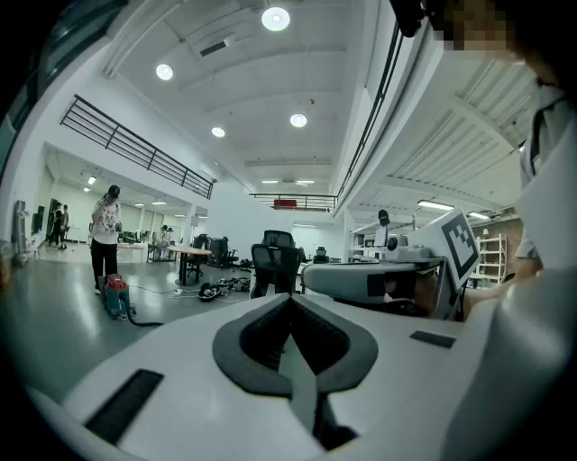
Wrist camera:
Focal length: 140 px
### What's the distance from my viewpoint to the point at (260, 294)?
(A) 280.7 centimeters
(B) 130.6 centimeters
(B)

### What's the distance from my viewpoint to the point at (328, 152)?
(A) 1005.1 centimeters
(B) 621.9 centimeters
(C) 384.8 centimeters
(B)

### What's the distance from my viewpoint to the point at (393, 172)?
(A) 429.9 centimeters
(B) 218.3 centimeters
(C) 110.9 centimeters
(B)

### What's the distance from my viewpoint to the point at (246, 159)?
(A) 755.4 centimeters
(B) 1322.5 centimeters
(A)

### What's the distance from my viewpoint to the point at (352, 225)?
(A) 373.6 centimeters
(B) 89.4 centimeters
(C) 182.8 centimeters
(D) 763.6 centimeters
(A)

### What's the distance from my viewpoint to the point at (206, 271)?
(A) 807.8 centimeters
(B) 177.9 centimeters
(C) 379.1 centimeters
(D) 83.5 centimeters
(C)

